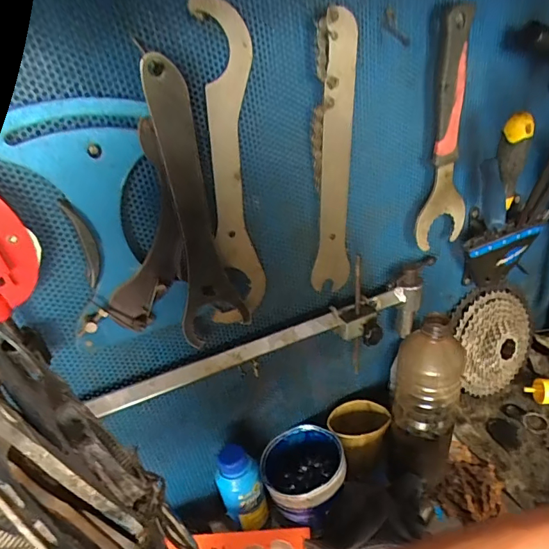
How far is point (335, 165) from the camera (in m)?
0.452
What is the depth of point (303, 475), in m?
0.544
